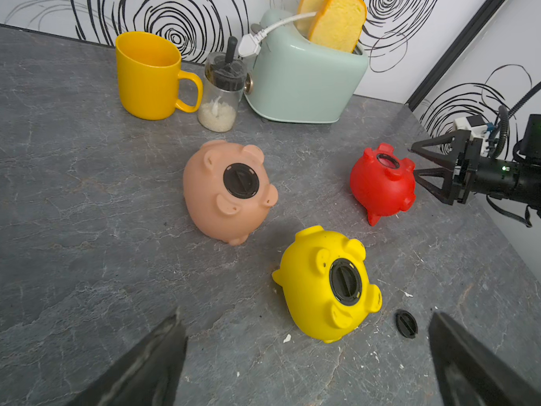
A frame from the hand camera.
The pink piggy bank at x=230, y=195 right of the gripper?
nope

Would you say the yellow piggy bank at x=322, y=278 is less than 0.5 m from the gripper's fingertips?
yep

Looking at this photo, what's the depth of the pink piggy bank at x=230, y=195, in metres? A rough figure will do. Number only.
0.30

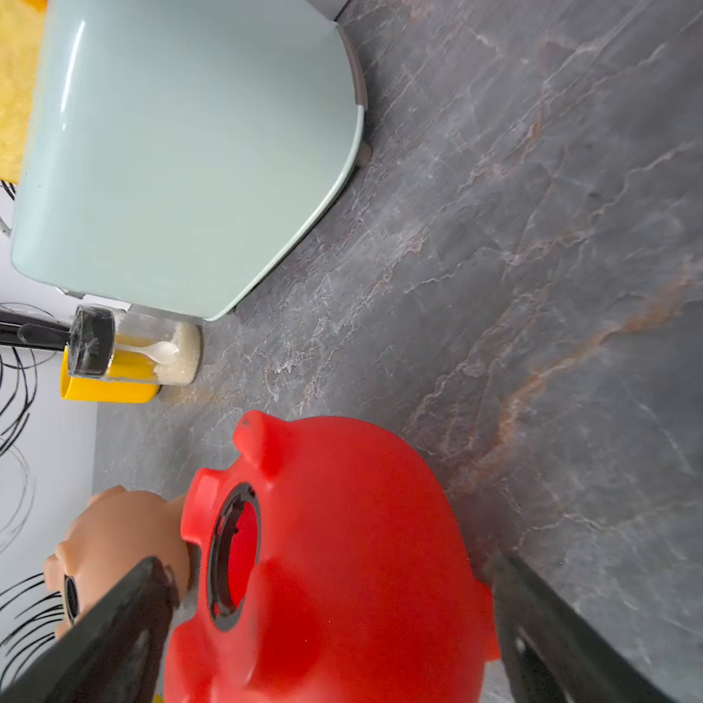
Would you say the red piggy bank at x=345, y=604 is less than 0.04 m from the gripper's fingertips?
yep

